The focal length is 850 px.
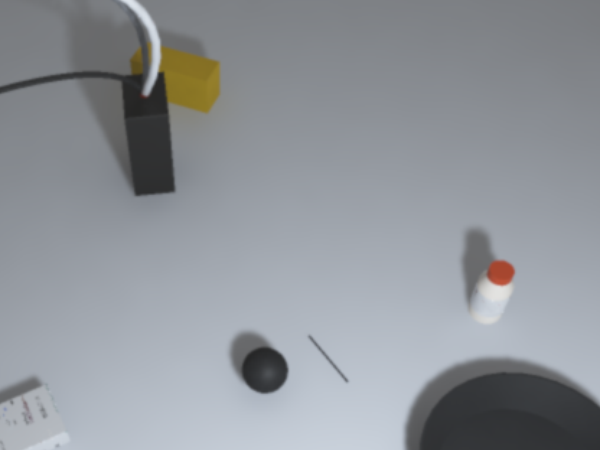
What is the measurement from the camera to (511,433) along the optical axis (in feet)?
3.374

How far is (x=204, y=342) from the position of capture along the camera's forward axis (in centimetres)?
108.2

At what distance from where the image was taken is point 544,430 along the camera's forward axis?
1.034m

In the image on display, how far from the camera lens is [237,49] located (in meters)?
1.453

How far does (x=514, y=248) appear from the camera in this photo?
1212mm

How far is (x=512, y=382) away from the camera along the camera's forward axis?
3.399 feet

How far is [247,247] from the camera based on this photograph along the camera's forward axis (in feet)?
3.888

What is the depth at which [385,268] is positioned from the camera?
46.30 inches

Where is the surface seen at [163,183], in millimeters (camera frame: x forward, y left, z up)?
(1221, 198, 60)
